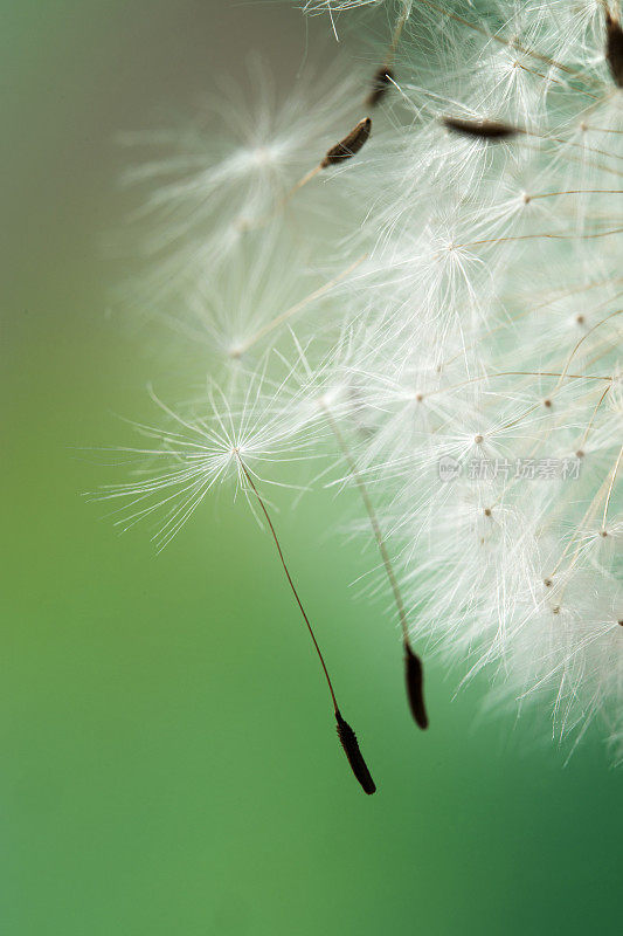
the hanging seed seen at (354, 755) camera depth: 3.5 centimetres
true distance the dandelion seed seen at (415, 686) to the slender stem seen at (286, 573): 0.9 centimetres
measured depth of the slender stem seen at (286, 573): 3.9 centimetres
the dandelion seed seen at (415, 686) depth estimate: 3.3 centimetres
